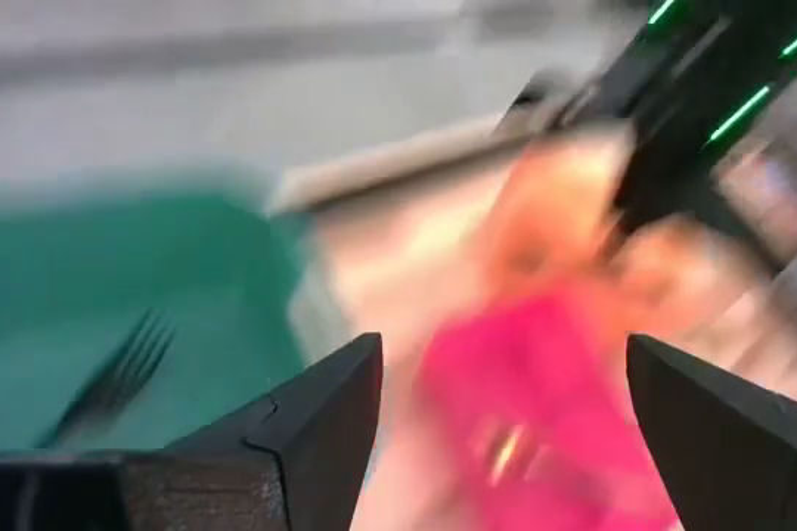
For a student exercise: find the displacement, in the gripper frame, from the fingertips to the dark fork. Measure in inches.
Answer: About 8.6 in to the left, 3.9 in down and 5.7 in forward.
